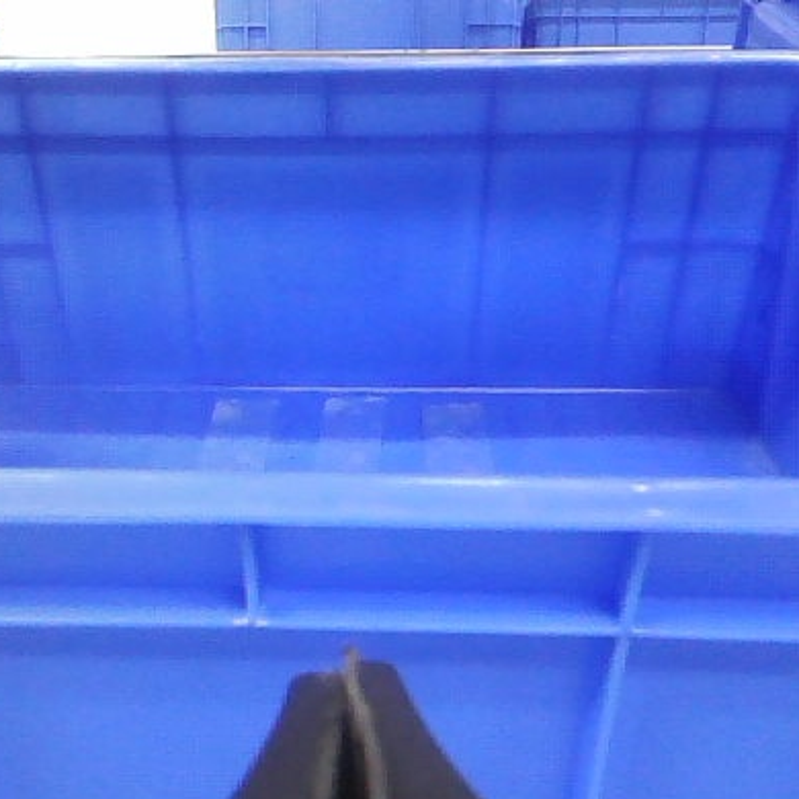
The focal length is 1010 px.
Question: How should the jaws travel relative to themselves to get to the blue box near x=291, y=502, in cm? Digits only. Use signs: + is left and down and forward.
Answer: 0.9, -0.6, 5.9

